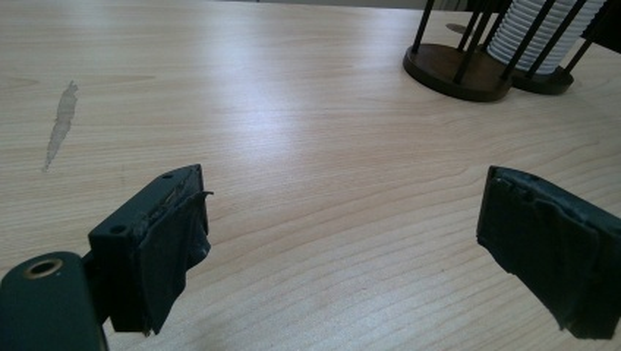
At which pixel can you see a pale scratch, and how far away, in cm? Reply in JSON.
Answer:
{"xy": [62, 120], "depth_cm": 19.0}

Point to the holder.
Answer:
(459, 66)

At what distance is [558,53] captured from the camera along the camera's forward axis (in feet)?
1.06

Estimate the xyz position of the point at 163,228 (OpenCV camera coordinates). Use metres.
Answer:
(-0.033, 0.012, 0.071)

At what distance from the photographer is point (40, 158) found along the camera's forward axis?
0.17m

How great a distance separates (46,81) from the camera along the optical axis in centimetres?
21.6

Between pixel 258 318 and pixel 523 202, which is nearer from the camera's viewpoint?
pixel 523 202

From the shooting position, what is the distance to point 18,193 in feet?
0.49

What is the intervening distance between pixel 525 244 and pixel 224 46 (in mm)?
294

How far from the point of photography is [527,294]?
0.15 meters

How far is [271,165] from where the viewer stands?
188mm

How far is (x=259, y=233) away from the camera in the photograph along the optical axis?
0.501 feet

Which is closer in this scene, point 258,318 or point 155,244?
point 155,244

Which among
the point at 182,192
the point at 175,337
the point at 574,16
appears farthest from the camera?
the point at 574,16

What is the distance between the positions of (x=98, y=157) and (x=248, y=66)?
0.15 metres

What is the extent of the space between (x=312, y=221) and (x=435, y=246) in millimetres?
64

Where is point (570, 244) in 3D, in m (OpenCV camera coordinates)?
(0.055, 0.015, 0.067)

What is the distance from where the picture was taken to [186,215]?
82 mm

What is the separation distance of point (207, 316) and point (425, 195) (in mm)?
135
